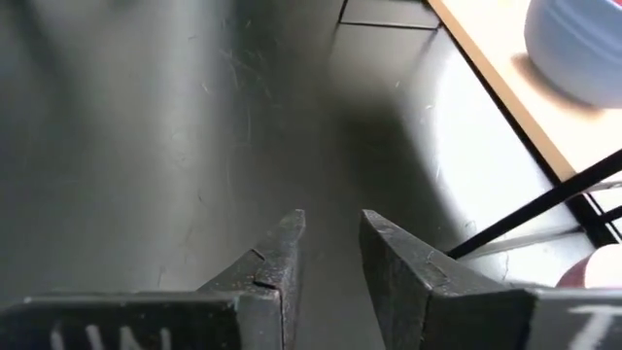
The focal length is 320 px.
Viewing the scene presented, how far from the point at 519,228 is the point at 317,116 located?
269 millimetres

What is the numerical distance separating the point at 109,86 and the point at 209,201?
18.0cm

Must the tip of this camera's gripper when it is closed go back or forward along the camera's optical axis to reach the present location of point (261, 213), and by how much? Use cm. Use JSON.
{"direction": "forward", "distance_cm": 18.9}

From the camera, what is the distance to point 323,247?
29.3cm

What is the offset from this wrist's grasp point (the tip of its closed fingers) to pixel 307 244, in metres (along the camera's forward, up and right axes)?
(0.182, -0.045, -0.013)

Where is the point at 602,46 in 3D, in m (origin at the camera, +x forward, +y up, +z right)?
(0.196, 0.081, 0.183)

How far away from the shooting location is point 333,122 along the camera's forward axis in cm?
38.6

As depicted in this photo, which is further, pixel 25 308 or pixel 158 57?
pixel 158 57

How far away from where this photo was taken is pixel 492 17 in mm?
302

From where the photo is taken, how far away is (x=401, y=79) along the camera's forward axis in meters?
0.469

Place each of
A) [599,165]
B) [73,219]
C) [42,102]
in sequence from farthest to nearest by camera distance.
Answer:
[42,102]
[73,219]
[599,165]

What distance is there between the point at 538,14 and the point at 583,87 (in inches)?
2.48

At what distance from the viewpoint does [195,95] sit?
359mm

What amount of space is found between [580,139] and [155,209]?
1.101 ft

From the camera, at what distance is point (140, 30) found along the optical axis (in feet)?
1.308

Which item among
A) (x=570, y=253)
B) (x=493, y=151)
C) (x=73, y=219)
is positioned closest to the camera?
(x=73, y=219)

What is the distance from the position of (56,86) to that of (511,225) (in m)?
0.451

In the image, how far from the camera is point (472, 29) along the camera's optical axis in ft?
0.922

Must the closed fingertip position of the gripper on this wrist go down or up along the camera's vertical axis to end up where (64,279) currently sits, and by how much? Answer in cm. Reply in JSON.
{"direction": "down", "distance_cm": 5.9}

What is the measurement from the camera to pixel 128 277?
24.3 cm

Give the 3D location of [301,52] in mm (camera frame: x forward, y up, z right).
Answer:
(448, 173, -12)

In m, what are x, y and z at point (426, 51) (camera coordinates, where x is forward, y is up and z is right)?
(0.530, 0.209, 0.196)

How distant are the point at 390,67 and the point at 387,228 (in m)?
0.439

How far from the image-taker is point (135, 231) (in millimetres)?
262

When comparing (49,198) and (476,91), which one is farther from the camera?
(476,91)

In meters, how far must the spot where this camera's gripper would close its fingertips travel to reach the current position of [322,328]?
0.180

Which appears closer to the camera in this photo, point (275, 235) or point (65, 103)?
point (275, 235)
